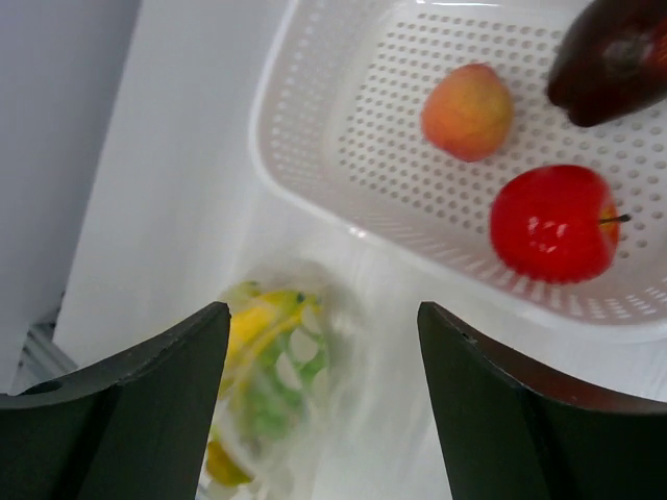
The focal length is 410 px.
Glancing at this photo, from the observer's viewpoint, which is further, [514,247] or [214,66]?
[214,66]

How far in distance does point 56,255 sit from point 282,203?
1.707 ft

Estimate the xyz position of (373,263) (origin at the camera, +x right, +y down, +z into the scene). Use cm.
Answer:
(3.7, 0.9, 37.9)

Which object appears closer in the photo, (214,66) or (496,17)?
(496,17)

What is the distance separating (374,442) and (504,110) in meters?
0.29

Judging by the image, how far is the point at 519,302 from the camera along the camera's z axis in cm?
23.6

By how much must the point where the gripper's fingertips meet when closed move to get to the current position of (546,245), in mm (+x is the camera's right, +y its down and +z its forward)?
(131, -25, 94)

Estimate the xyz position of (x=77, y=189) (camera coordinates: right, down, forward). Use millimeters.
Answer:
(-448, -113, 708)

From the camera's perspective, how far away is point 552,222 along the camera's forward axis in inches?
9.41

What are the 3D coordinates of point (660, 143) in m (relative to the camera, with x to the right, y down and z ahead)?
(0.220, -0.074, 0.272)

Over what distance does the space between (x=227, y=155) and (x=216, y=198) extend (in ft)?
0.17

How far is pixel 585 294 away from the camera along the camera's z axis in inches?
10.42

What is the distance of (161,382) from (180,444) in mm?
23

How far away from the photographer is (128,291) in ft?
1.89

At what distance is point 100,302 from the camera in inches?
23.97

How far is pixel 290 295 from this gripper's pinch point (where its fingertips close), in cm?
25.5

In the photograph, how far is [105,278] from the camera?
0.61 meters

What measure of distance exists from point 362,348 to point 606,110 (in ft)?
0.86

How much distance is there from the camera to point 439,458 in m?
0.34

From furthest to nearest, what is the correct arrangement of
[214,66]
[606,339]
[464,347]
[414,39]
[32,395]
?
[214,66] → [414,39] → [606,339] → [464,347] → [32,395]

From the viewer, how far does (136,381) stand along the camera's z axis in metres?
0.08

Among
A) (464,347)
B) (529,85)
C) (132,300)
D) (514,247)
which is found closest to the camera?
(464,347)

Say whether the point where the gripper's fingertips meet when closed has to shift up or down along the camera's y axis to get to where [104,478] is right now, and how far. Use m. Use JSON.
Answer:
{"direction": "down", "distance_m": 0.017}

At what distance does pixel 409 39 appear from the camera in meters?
0.37

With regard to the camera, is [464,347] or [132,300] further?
[132,300]

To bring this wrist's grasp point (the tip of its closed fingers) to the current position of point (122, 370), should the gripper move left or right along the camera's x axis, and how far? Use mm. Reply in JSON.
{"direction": "left", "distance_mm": 40}

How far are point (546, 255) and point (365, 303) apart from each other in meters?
0.17
